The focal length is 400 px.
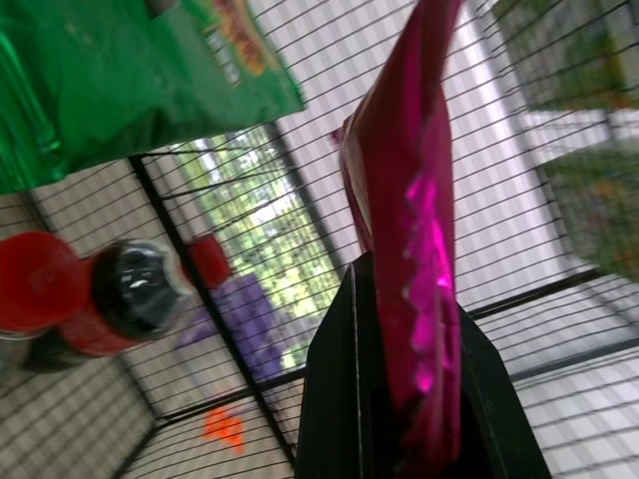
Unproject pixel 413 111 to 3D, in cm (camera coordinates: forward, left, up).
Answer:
(6.0, -1.5, 2.0)

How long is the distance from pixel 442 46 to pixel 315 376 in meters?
0.056

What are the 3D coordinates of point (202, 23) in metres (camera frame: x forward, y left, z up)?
(0.170, 0.049, 0.094)

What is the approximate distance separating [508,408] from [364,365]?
2.4 cm

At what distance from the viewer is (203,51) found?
16.0 centimetres

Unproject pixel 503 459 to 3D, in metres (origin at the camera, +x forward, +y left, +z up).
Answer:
(0.056, -0.028, -0.032)

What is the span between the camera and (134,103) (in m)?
0.103

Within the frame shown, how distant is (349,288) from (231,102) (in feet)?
0.420

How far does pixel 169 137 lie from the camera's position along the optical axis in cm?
12.1

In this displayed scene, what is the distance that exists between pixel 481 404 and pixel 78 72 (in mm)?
104

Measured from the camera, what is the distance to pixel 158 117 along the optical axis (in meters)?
0.114

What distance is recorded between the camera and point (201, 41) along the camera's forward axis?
0.161m

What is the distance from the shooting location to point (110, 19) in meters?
0.103

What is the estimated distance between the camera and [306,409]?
6.3 centimetres

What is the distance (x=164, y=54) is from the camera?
12.5 centimetres

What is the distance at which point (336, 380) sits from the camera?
65 mm

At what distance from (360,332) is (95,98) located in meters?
0.079

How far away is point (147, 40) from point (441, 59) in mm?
98
